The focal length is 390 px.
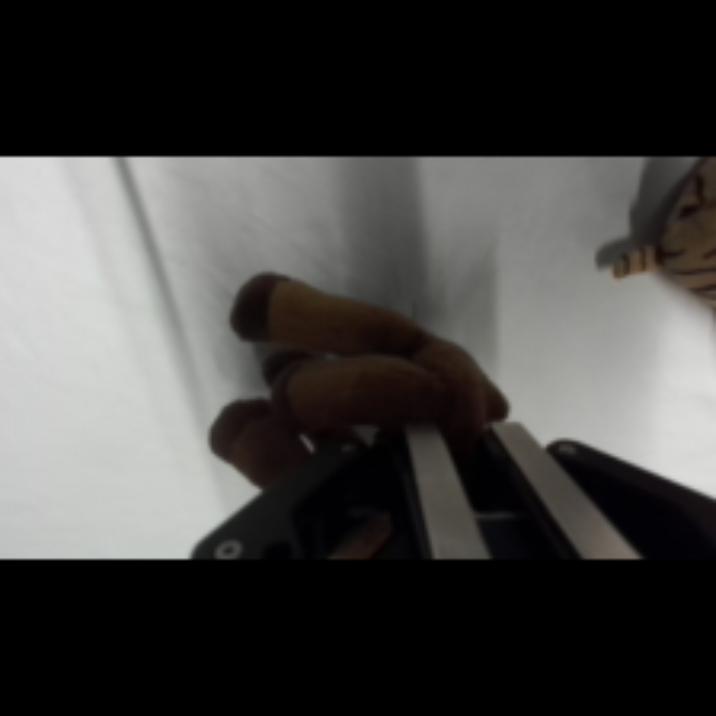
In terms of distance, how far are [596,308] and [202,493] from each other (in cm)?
26.1

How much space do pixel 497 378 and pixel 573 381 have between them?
4.6 centimetres

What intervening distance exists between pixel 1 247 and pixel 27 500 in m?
0.16

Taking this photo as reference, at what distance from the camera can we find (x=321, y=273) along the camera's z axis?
202 mm

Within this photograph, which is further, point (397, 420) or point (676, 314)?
point (676, 314)

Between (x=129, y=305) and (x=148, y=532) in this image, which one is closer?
(x=129, y=305)

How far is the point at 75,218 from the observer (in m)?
0.19

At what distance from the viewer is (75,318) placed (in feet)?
0.68

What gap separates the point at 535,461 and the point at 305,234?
5.91 inches

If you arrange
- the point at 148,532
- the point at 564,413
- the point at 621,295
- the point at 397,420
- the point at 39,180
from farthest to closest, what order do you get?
the point at 148,532 → the point at 564,413 → the point at 621,295 → the point at 39,180 → the point at 397,420

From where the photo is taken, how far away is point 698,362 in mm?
224

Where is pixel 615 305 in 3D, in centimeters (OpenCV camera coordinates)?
(14.0, -3.2, 21.1)

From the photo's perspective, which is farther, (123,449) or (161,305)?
(123,449)

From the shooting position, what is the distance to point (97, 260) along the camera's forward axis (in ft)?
0.65

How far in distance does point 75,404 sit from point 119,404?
2.6 centimetres

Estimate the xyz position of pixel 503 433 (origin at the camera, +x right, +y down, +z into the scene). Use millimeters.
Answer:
(42, 21, 113)

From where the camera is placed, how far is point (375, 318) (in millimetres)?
135

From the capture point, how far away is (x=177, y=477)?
0.24 metres

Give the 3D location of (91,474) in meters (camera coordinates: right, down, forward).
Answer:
(-0.168, 0.070, 0.243)

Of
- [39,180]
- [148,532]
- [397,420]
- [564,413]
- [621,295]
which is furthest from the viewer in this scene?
[148,532]

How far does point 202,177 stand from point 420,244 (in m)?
0.11

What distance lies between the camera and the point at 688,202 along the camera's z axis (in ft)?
0.57

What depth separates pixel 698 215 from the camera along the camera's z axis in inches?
6.53
